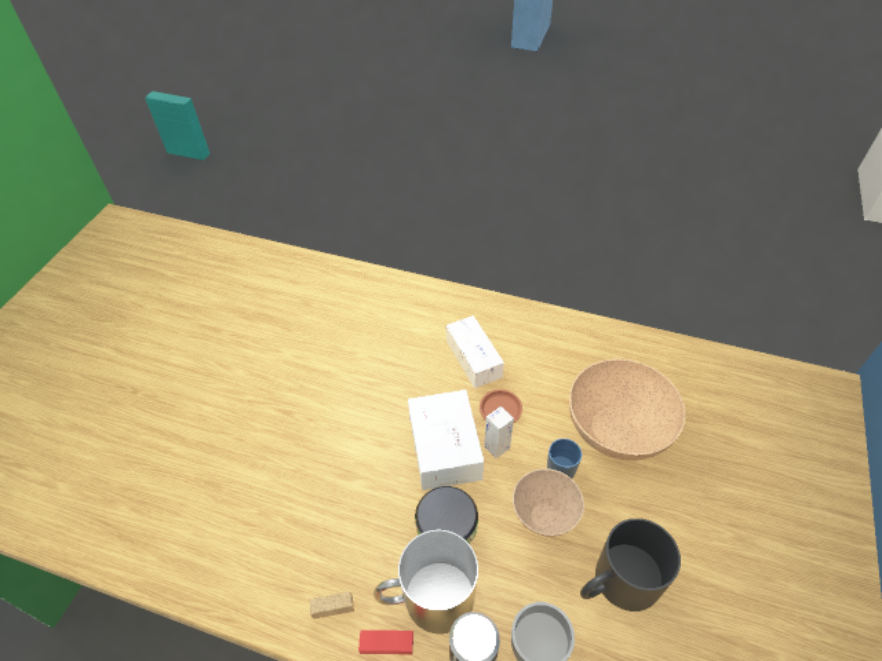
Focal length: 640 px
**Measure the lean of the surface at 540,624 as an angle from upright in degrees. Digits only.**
90

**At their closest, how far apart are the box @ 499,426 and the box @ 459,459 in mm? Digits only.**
14

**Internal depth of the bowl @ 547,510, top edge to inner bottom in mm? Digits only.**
48

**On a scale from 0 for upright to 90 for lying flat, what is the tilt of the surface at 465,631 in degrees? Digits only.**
90

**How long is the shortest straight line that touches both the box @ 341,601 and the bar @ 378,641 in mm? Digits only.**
29

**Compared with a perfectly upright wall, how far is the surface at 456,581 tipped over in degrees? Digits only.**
89

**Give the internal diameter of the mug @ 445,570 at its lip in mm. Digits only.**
90

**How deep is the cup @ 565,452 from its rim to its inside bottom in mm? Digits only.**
46

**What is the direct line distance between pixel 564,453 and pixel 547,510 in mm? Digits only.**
89

